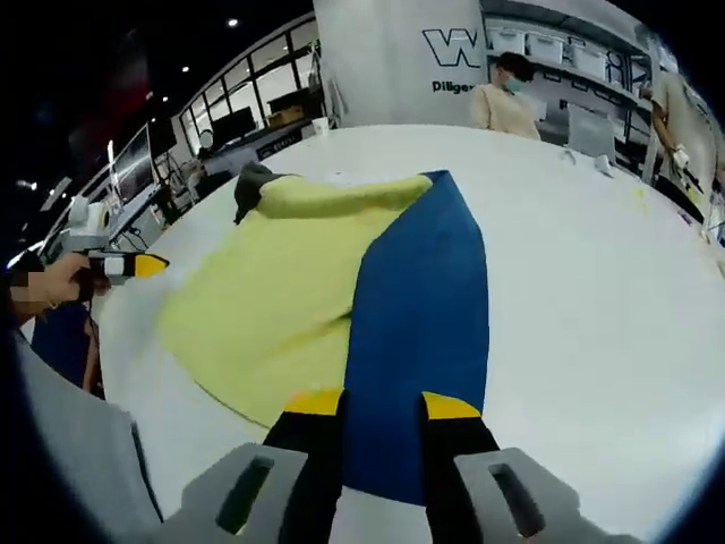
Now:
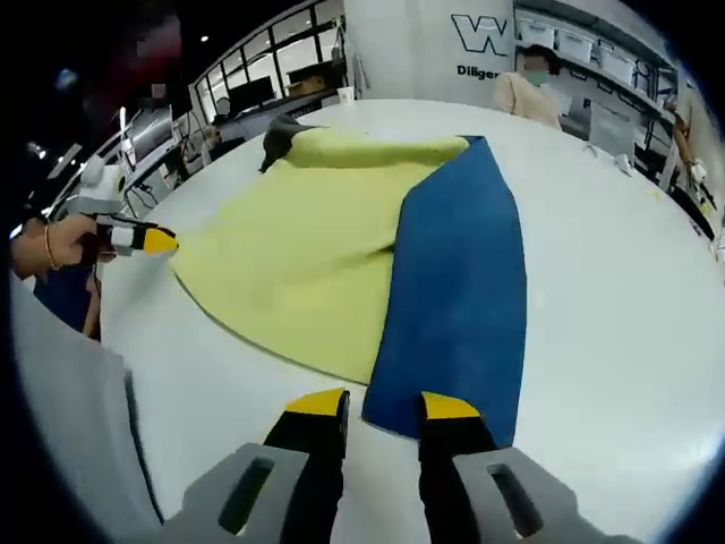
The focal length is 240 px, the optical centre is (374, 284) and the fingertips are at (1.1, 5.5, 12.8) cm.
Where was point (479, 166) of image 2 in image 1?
[443, 205]
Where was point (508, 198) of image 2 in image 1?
[473, 238]
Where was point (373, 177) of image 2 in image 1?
[338, 229]
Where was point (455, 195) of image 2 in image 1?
[419, 240]
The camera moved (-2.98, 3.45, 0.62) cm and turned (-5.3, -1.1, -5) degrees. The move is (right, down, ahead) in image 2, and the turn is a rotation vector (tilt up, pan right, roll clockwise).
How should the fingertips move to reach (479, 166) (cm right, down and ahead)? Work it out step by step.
In image 1: (443, 205)
Lens distortion: too large to triangulate
Depth by eye ≈ 23.0 cm
Right of the camera ≈ 11.9 cm
Down from the camera ≈ -13.4 cm
From the fingertips = (right, down, depth) − fingertips = (11.9, -13.4, 23.0) − (1.1, 5.5, 12.8) = (10.8, -18.9, 10.2) cm
Would the fingertips close on that exact spot? no
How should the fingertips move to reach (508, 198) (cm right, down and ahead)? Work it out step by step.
In image 1: (473, 238)
Lens distortion: too large to triangulate
Depth by eye ≈ 21.8 cm
Right of the camera ≈ 14.3 cm
Down from the camera ≈ -9.2 cm
From the fingertips = (right, down, depth) − fingertips = (14.3, -9.2, 21.8) − (1.1, 5.5, 12.8) = (13.2, -14.7, 9.0) cm
Would the fingertips close on that exact spot? no
